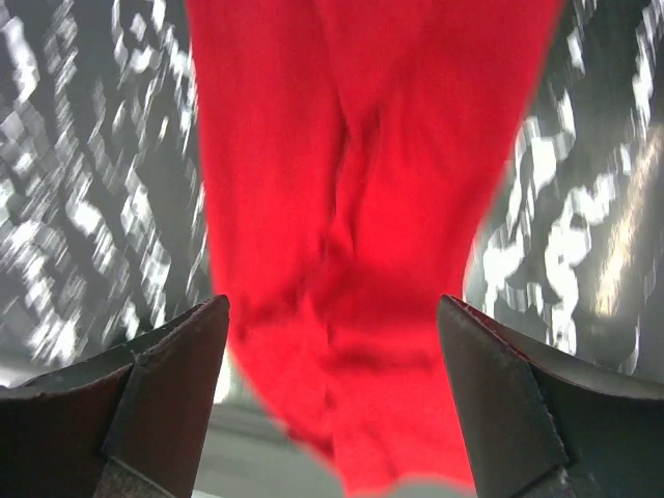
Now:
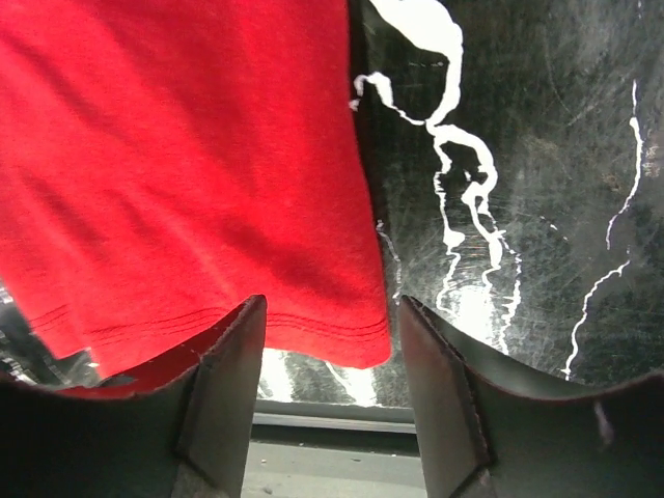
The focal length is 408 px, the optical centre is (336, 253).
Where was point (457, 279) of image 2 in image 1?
hidden
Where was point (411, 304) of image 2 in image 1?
on the gripper
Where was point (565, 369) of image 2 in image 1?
hidden
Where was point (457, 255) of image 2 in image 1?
hidden
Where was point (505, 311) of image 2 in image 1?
hidden
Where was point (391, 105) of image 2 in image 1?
[540, 312]
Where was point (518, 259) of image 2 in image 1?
hidden
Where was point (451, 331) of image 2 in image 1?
on the gripper
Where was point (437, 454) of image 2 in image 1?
on the gripper
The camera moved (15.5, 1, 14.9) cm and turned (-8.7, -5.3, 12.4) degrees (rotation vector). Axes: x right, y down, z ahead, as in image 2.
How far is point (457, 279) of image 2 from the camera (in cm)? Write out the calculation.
Match in image 1: hidden, so can't triangulate
Estimated depth ≈ 15.7 cm
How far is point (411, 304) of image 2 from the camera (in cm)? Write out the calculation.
Match in image 1: it moves with the camera, so can't triangulate
Estimated depth ≈ 13.4 cm
